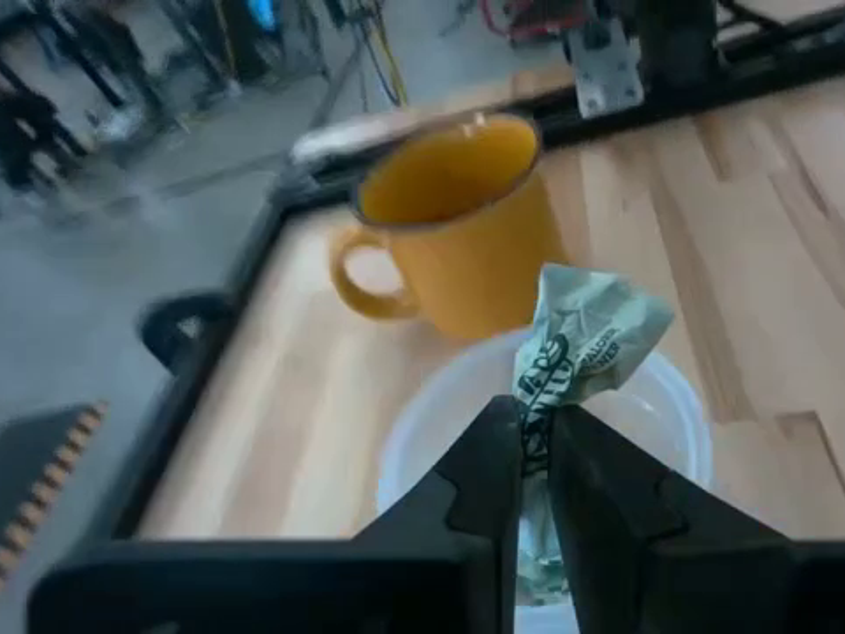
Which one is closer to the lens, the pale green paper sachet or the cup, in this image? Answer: pale green paper sachet
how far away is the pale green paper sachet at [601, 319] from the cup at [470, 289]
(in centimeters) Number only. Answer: 20
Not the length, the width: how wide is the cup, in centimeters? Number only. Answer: 13
